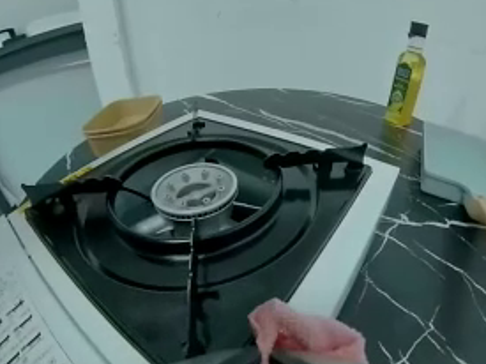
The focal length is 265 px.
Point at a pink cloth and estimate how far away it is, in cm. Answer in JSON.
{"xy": [308, 338], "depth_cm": 11.1}
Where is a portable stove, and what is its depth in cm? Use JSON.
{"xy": [258, 239], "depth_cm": 16.5}
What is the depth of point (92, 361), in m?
0.10
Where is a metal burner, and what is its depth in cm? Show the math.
Position in the image: (191, 190)
Opposite edges: (153, 201), (237, 182)
Size in the image = √((237 - 153)² + (201 - 182)²) = 86 px
Real size ≈ 6.8 cm
Depth = focal length × real size / size in the image = 265 × 6.8 / 86 = 21.0 cm
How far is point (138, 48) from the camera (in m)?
0.72
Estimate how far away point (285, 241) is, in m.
0.16
